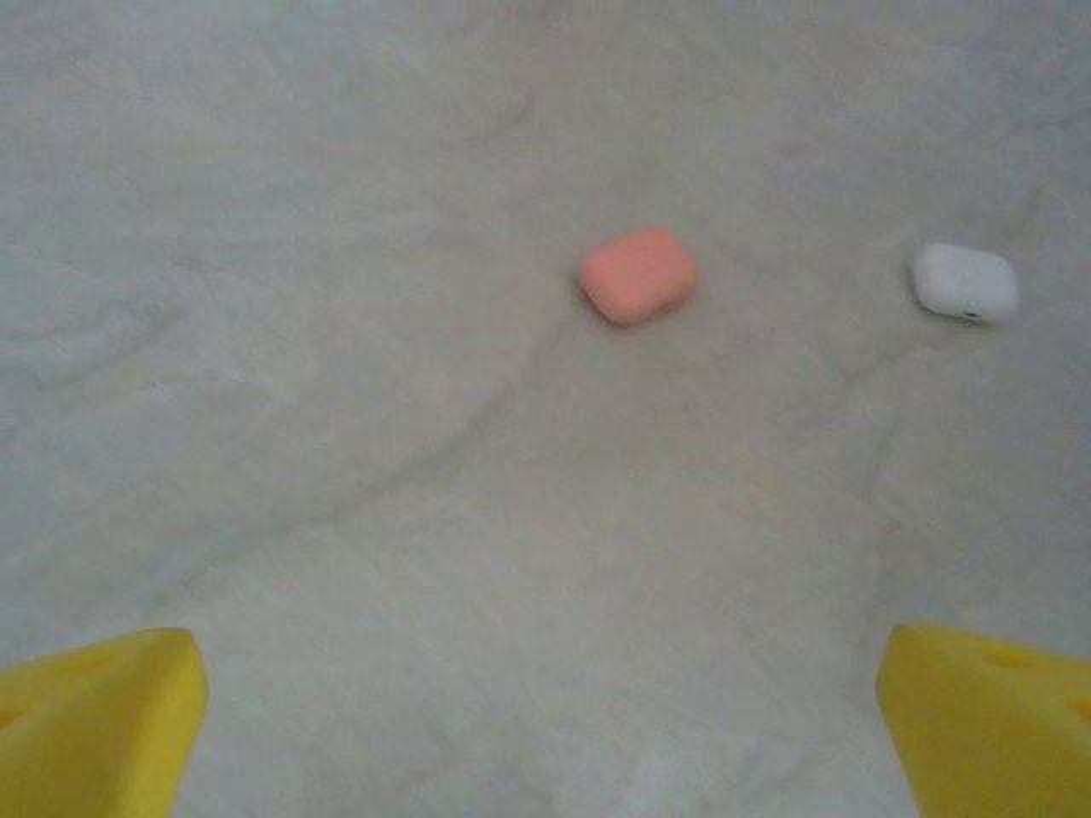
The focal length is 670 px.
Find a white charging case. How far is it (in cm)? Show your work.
Location: (960, 282)
Opposite edges: (912, 273), (1018, 294)
Size in the image = sqrt((1018 - 912)**2 + (294 - 273)**2) = 108 px
True size ~ 5.9 cm
Depth = focal length * true size / size in the image = 670 * 5.9 / 108 = 36.6 cm
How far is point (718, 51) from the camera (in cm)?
46.2
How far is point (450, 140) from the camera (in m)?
0.383
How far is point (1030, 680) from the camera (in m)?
0.075
